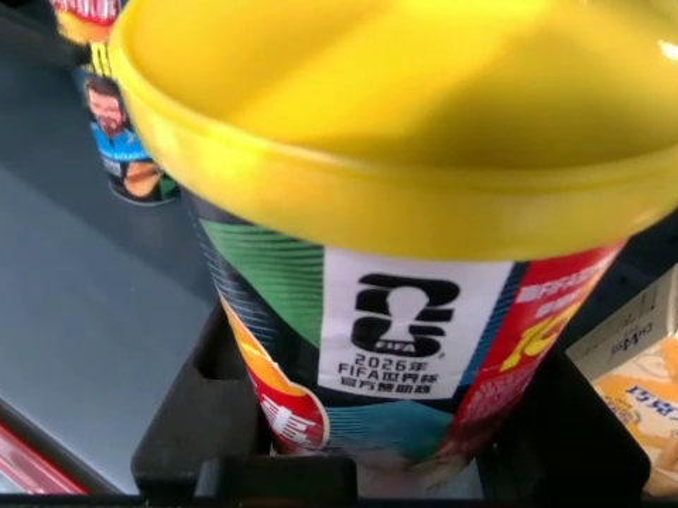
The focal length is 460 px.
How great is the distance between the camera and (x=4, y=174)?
1.178ft

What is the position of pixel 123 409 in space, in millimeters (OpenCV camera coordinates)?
(-127, 92, 270)

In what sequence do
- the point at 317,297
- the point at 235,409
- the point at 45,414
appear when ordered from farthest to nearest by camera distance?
1. the point at 45,414
2. the point at 235,409
3. the point at 317,297

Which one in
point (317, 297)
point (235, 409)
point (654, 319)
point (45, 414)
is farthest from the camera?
point (45, 414)

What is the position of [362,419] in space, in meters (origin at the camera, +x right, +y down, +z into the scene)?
(0.003, 0.025, 0.069)

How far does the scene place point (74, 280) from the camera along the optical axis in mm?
307

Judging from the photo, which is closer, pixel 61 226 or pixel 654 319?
pixel 654 319

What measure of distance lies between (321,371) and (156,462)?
1.23 inches

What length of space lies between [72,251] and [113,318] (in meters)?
0.064

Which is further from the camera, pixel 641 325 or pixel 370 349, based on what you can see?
pixel 641 325

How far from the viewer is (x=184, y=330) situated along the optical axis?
0.973 ft

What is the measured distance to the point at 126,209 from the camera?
34.8 cm

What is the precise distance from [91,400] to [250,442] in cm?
24.6

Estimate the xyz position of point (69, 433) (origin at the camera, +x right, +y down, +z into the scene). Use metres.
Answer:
(-0.156, 0.105, 0.264)

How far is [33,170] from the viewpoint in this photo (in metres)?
0.364

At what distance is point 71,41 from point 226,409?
26.5 cm

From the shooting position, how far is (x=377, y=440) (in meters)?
0.073

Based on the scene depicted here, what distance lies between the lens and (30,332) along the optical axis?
288 millimetres

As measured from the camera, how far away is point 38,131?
38.9 centimetres

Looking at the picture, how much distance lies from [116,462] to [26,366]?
0.282 ft

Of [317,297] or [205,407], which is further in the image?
[205,407]

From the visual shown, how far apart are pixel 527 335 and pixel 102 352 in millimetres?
290

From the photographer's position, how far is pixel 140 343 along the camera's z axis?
289mm
